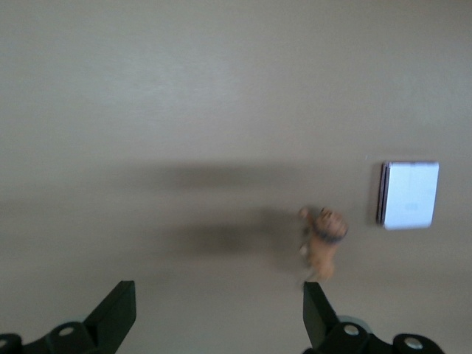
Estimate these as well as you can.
Along the viewing direction, how far away is the phone? Round it. Answer: approx. 15 inches
Quick check: width of the phone? Round it. Answer: approx. 3 inches
Please estimate how far the phone near [411, 193] lies from the lion near [322, 248]. Round it. Answer: approx. 6 inches
